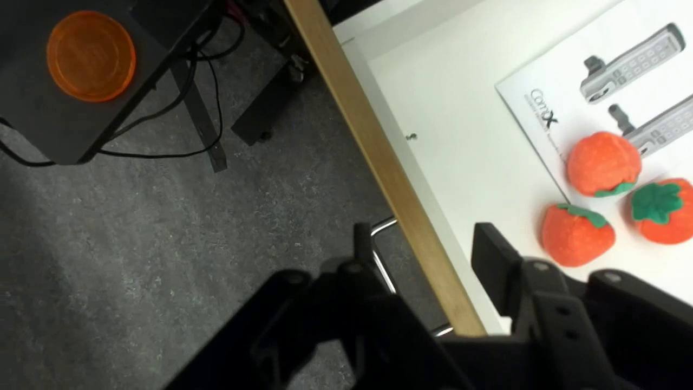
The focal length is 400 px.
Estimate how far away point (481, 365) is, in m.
0.088
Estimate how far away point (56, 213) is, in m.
1.121
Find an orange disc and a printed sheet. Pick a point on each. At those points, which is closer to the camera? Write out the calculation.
Orange disc: at (91, 57), depth ~ 29.4 cm
Printed sheet: at (547, 92), depth ~ 34.0 cm
Compare the depths: 29.4 < 34.0
Closer to the camera: orange disc
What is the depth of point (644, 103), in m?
0.337
